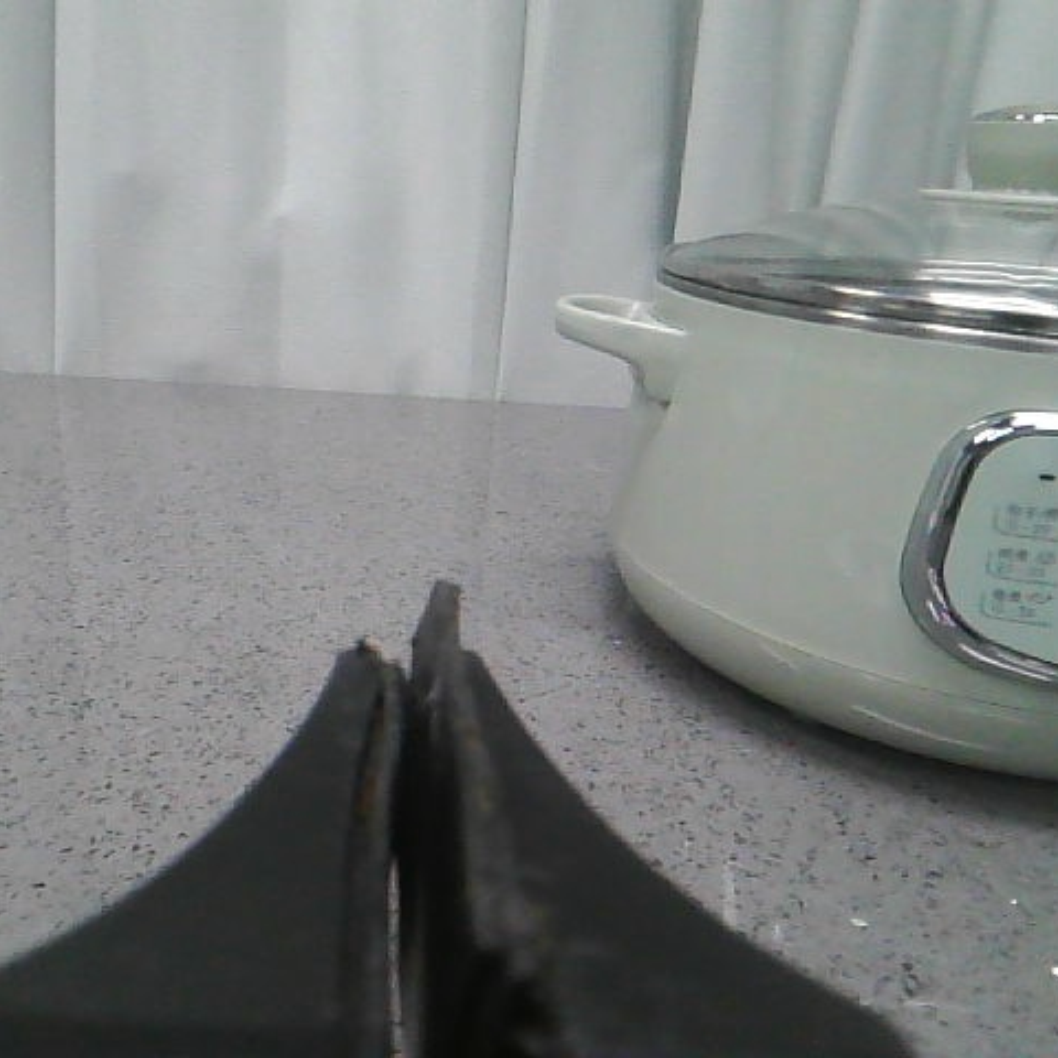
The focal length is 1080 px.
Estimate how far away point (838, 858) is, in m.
0.285
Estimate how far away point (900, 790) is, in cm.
31.9
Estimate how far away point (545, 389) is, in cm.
79.0
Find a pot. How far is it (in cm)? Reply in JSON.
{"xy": [860, 554], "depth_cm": 30.6}
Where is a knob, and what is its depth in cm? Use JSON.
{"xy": [1041, 150], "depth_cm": 34.9}
